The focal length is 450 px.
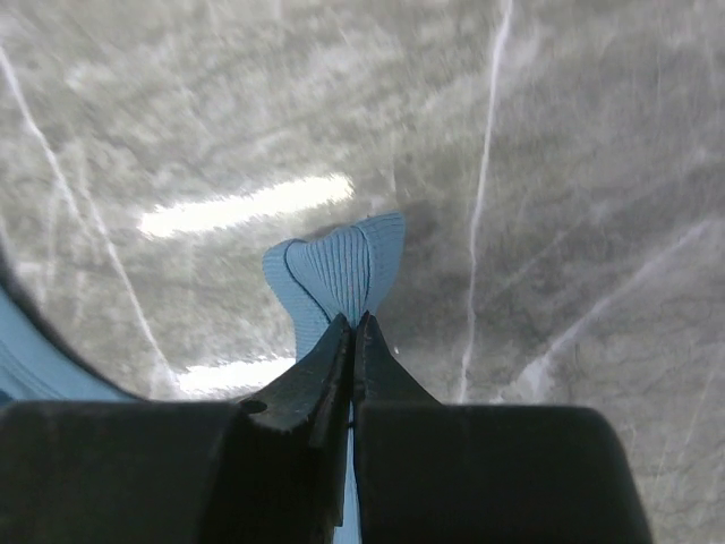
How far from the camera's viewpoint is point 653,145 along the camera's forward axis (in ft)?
0.49

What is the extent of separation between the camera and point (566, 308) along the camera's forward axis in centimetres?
16.4

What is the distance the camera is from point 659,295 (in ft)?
0.52

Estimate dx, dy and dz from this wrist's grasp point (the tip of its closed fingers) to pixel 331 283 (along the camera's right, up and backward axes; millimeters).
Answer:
(-9, 14, -7)

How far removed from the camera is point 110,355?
7.63 inches

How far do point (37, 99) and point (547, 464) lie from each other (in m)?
0.22

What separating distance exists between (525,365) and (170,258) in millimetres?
147

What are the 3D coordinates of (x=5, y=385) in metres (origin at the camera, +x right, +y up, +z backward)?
(-0.168, -0.053, -0.202)

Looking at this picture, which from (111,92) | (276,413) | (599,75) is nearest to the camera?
(276,413)

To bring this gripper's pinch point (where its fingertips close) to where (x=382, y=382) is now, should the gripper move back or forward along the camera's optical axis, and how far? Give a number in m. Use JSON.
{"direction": "back", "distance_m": 0.061}

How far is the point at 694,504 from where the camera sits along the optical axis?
0.569 ft

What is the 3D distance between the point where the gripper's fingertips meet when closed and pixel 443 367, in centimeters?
4.7

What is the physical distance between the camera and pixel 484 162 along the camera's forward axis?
15.6cm

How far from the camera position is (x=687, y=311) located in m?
0.16

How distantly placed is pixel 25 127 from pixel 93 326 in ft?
0.28

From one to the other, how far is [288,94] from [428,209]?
0.215ft

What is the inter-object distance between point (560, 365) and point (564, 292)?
2.9 centimetres

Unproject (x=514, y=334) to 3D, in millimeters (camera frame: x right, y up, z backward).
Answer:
(54, -25, -168)

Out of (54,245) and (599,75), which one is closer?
(599,75)

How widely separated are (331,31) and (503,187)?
0.08 meters

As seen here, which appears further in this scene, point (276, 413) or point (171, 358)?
point (171, 358)

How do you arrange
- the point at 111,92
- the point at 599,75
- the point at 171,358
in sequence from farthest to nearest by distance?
1. the point at 171,358
2. the point at 111,92
3. the point at 599,75

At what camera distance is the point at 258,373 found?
18.6cm

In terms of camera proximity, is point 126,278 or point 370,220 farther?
point 126,278

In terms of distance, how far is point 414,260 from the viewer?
6.58 inches

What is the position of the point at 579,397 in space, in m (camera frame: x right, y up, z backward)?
(0.080, -0.049, -0.170)

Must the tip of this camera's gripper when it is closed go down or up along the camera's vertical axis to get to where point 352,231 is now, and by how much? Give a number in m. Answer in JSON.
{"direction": "up", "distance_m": 0.032}
